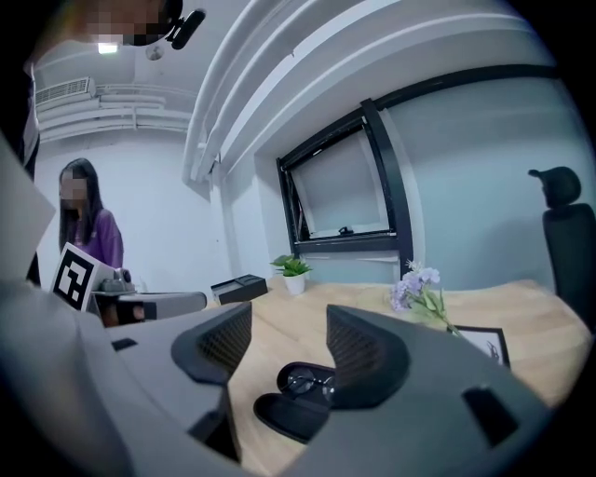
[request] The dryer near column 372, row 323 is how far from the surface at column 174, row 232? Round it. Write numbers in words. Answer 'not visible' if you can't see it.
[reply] not visible
[request] what is distance between the surface at column 245, row 263 and the surface at column 304, row 170
Round it. Write numbers in words.
[reply] one hundred seventeen centimetres
[request] The pale wall near column 243, row 224 is how far from the camera? Round it. Write numbers in words. Answer 'not visible' if you can't see it.
[reply] one hundred forty-three centimetres
[request] Along the viewing direction, how far away is the surface at column 298, row 224? Round it. Write numbers in words.
[reply] one hundred thirty-four centimetres
